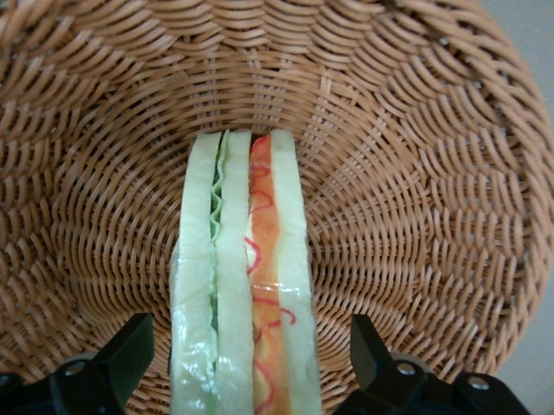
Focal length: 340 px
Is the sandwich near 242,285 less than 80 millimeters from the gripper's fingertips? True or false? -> true
